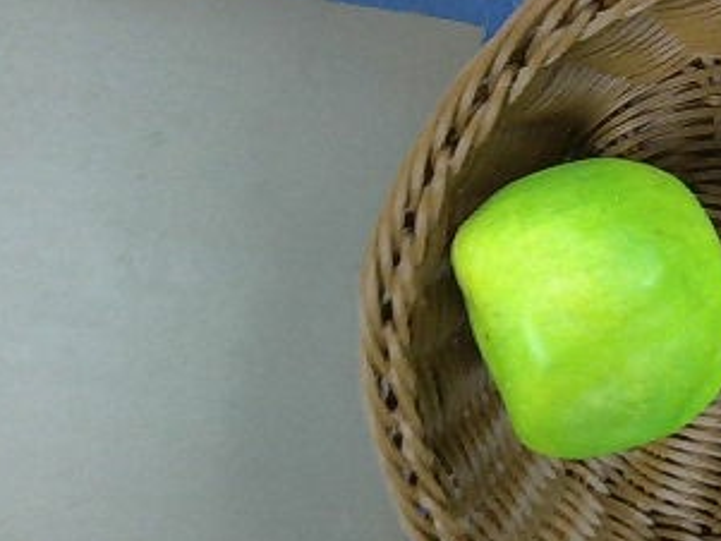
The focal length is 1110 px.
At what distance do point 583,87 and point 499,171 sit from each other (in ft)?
0.11

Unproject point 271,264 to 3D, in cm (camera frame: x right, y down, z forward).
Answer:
(-3.0, -0.2, 38.9)

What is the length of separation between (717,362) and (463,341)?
8.2 cm

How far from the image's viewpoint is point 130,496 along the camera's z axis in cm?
42.0

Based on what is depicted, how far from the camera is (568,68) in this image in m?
0.29

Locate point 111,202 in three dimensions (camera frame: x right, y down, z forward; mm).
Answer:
(-85, -23, 396)

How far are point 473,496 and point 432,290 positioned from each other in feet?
0.21

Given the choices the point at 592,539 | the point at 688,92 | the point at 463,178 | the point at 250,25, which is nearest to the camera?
the point at 463,178

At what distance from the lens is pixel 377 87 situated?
36.7cm

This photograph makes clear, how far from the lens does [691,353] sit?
0.28 m

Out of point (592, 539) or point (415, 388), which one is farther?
point (592, 539)

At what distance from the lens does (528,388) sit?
11.38 inches

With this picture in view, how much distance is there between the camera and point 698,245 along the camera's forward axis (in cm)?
27.8

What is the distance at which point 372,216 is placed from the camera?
1.237ft

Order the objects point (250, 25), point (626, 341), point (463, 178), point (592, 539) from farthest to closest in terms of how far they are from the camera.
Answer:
point (250, 25) → point (592, 539) → point (463, 178) → point (626, 341)

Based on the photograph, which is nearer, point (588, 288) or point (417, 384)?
point (588, 288)

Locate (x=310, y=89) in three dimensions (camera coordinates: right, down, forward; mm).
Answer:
(-16, -60, 373)

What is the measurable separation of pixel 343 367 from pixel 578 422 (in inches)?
4.82

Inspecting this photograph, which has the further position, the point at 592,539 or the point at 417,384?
the point at 592,539

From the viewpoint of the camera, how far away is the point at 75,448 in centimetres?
42.0

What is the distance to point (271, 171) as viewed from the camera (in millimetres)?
381

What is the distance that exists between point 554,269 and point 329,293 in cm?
12.3

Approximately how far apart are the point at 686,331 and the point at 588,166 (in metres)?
0.05
